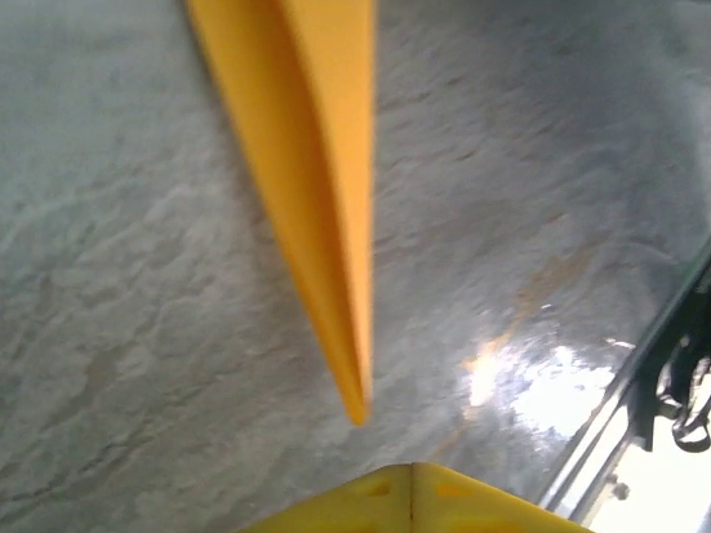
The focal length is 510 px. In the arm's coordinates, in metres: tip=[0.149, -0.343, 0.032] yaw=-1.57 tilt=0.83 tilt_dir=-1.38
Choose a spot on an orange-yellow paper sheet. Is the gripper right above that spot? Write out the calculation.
Orange-yellow paper sheet: at (289, 56)
Going straight down, the gripper lands at: (332, 447)
Offset right in the image ≈ -0.012 m
Offset up in the image ≈ 0.074 m
Image right, in the arm's axes = (cos(yaw), sin(yaw)) = (cos(-1.57), sin(-1.57)) = (0.001, -1.000)
Image up, in the arm's axes = (-sin(yaw), cos(yaw)) = (1.000, 0.001)
Move = offset right * image right + offset up * image up = -0.012 * (0.001, -1.000) + 0.074 * (1.000, 0.001) = (0.074, 0.012) m
New position = tip + move = (0.149, -0.343) + (0.074, 0.012) = (0.223, -0.331) m
Distance to move = sqrt(0.074^2 + 0.012^2) = 0.075 m
Lined up (within 0.02 m)? 0.075 >= 0.02, so no
